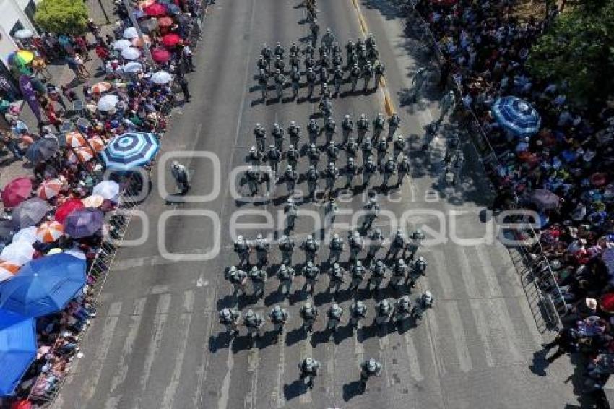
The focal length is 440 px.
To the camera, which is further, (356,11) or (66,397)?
(356,11)

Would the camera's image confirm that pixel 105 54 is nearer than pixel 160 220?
No

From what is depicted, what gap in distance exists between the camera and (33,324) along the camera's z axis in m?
15.6

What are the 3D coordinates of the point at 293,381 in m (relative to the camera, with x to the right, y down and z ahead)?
(-0.48, 6.32, 15.86)

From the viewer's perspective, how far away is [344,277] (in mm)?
18344

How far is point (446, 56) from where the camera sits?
27.9 meters

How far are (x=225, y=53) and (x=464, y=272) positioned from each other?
73.3 ft

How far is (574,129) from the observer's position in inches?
839

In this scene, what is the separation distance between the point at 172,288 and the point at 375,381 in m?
9.05

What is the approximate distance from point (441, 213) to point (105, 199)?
1546cm

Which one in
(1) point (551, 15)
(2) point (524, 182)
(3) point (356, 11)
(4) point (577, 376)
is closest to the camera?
(4) point (577, 376)

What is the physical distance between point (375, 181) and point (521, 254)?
7320 millimetres

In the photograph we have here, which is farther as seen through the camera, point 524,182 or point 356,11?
point 356,11

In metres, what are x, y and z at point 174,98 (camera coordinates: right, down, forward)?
(-8.22, -6.56, 27.48)

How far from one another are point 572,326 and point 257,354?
11713mm

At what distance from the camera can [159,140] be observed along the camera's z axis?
24.9 metres

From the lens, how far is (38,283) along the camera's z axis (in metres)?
16.1

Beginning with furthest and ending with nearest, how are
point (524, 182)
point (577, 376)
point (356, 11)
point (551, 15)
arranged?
point (356, 11)
point (551, 15)
point (524, 182)
point (577, 376)

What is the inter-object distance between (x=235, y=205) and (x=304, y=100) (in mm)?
8702

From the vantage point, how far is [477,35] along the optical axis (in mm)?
27750

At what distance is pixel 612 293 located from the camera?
15844 millimetres

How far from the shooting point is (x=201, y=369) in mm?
16312

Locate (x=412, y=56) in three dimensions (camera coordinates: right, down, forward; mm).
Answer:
(7047, -9952, 29703)
